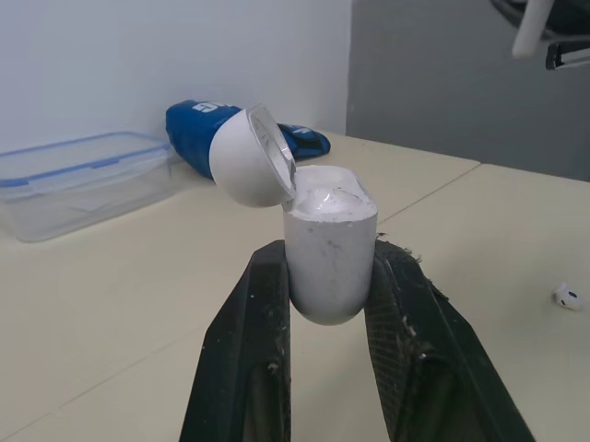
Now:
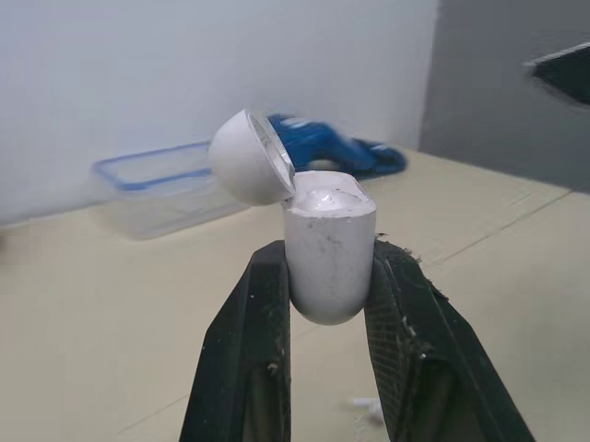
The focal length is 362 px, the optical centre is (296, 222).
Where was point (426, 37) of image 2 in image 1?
[343, 19]
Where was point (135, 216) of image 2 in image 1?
[25, 217]
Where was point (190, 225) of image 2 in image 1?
[93, 222]
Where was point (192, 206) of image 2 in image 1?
[93, 202]
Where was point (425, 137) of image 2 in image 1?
[350, 119]
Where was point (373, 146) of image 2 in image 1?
[294, 130]
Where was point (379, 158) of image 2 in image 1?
[300, 142]
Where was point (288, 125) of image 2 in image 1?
[200, 110]
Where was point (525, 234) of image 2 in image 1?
[434, 207]
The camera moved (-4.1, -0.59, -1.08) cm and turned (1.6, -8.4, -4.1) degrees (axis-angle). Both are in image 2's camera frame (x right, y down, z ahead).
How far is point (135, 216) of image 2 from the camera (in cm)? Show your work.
In image 1: (25, 217)
Lens distortion: too large to triangulate
Depth ≈ 45.3 cm
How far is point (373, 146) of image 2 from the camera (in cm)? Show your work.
In image 1: (294, 130)
Lens distortion: small
Corrected for the turn = (294, 130) rotated by (-1.6, 8.4, 4.1) degrees = (353, 142)
Parallax in x = 353 − 373 = -20 px
Pixels from centre = 353 − 296 = 57 px
Depth = (focal length × move right − pixels from centre × move ahead) / parallax = (362 × (-4.1) − 57 × (-1.08)) / (-20) = (-1484.2 − (-61.56)) / (-20) = -1422.64 / (-20) = 71.1 cm
